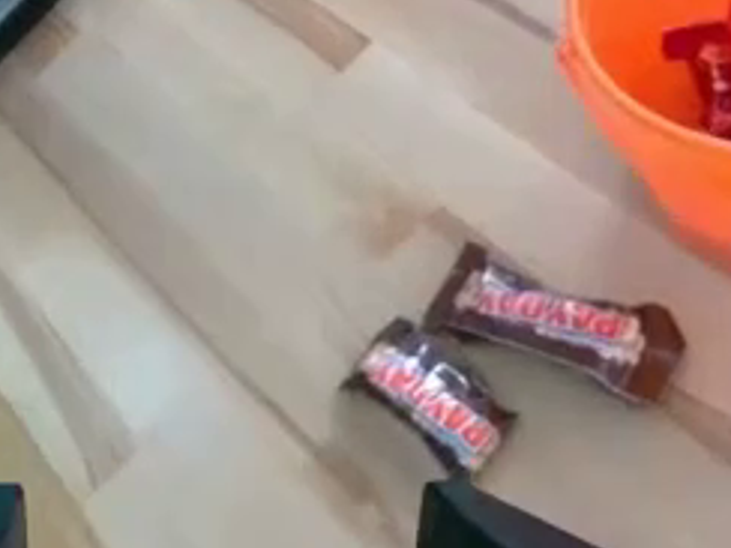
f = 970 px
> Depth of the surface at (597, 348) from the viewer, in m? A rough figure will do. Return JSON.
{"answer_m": 0.39}
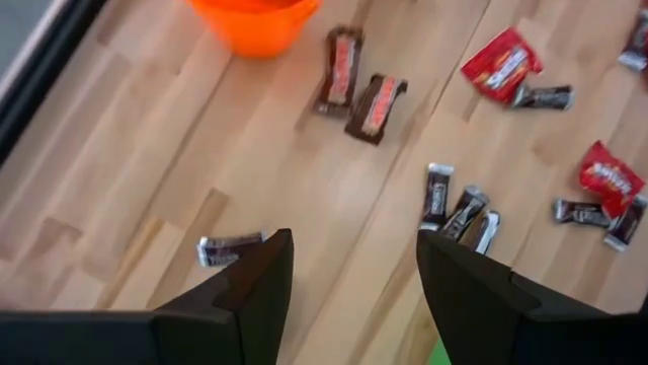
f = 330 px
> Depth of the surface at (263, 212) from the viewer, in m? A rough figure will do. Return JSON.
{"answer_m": 0.35}
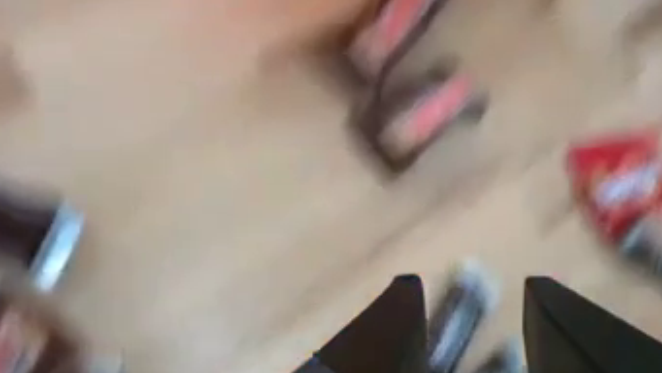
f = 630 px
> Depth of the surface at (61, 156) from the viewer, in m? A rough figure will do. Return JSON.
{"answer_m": 0.29}
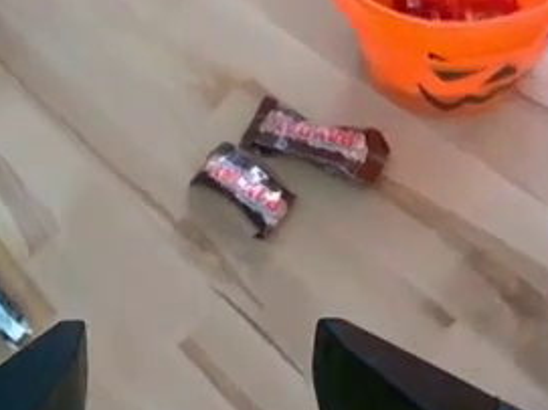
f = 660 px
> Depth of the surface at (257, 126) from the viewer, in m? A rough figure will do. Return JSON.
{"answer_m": 0.47}
